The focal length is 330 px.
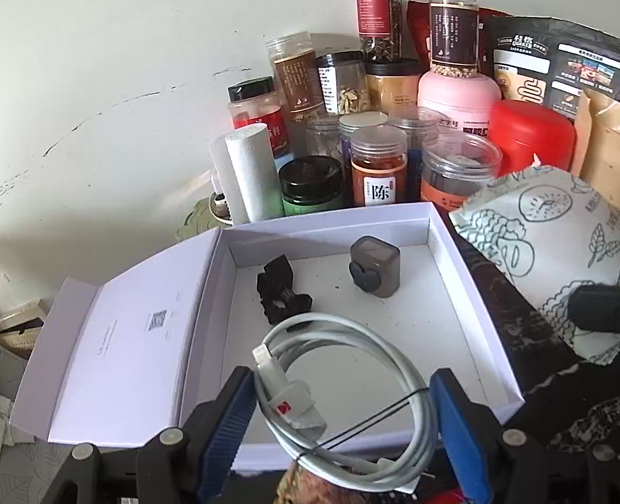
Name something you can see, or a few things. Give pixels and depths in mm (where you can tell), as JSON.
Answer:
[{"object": "black clip", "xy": [282, 288], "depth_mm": 314}, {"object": "pink bottle", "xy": [458, 94], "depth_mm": 317}, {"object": "coiled white cable", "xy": [354, 396]}, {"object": "open white box", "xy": [476, 323], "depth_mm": 226}, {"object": "red canister", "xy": [533, 135], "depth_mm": 255}, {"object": "small grey cube", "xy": [374, 267], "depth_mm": 284}]

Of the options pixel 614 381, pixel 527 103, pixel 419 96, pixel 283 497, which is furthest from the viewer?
pixel 419 96

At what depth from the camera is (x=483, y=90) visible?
1.017 ft

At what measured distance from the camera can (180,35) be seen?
1.146ft

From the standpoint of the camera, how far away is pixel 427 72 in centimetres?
35.1

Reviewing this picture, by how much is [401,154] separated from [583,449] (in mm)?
324

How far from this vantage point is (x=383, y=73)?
1.206 feet

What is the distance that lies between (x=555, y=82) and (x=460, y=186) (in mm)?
210

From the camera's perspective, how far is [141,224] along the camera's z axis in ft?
1.686

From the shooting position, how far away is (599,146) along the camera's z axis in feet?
0.792

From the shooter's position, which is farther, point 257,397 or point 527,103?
point 527,103

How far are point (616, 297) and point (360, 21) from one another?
423 millimetres

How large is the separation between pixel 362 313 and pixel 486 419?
22.2 centimetres

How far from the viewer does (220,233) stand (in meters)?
0.331

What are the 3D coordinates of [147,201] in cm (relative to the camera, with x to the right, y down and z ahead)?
(-27.0, -8.8, 49.1)

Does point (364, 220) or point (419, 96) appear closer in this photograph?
point (364, 220)

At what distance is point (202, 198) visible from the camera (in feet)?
1.674

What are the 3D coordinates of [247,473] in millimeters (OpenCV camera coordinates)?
(-51, 163, 201)
